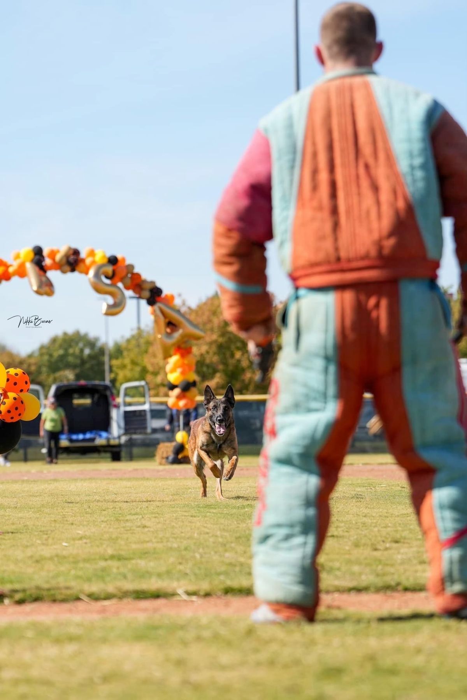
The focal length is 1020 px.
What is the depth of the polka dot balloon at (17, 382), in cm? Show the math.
Edge pixels: (17, 368), (17, 393)
True size ≈ 28.4 cm
Apparent size = 393 − 368 = 25 px
Distance from the camera = focal length × true size / apparent size = 1020 × 28.4 / 25 = 1158.7 cm
